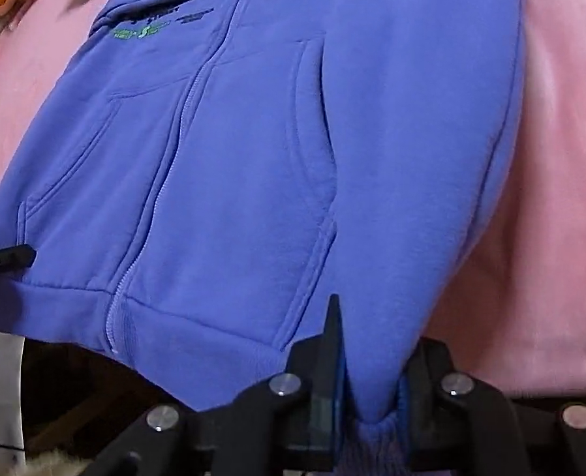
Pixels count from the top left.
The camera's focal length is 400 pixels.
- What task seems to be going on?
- A gripper seems to be handling a piece of clothing, perhaps to fold or arrange it.
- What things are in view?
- A blue-purple zip hoodie, a pink surface or cloth beneath it, and black gripper parts with metal screws are in view.
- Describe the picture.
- A blue-purple zip-up garment with front pockets and a small printed logo lies over a pink surface, with black gripper parts at the bottom edge.
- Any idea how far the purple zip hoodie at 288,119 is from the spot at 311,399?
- 5.5 inches
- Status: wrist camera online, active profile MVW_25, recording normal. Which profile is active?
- The active profile is MVW_25.
